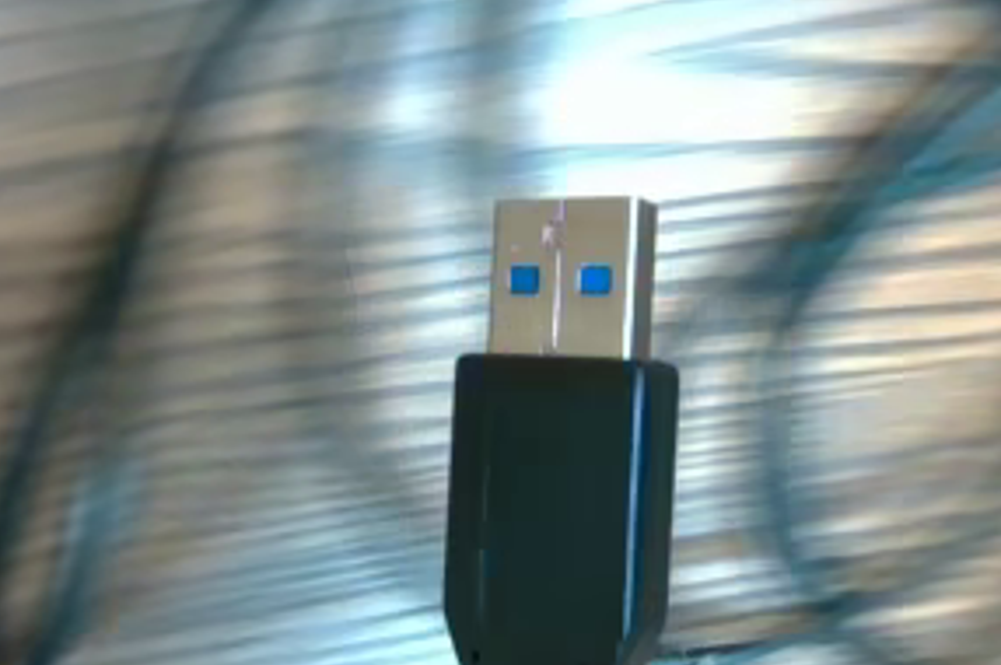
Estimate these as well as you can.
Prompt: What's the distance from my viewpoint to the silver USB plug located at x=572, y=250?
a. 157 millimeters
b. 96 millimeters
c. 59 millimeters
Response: b

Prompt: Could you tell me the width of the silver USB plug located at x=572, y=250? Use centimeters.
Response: 1.3 centimeters.

